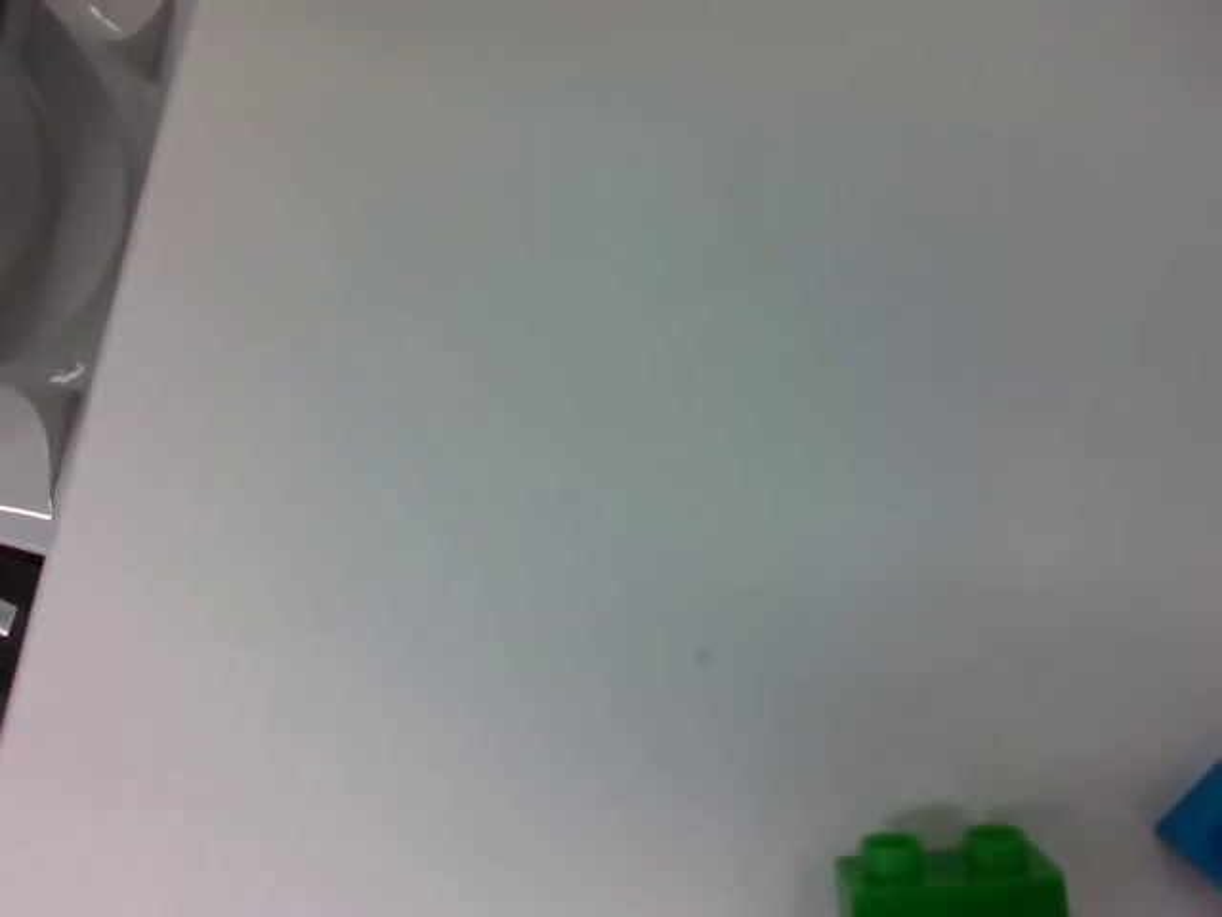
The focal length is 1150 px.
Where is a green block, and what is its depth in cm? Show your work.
Position in the image: (953, 881)
Endpoints: (837, 870), (1060, 870)
Apparent size = 1060 - 837 = 223 px
Real size ≈ 3.2 cm
Depth = focal length * real size / apparent size = 1150 * 3.2 / 223 = 16.5 cm
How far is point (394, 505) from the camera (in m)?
0.18
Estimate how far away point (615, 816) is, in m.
0.18
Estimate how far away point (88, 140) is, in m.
0.19
